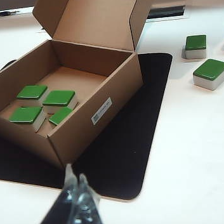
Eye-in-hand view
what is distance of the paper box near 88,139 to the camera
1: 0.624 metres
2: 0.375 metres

2

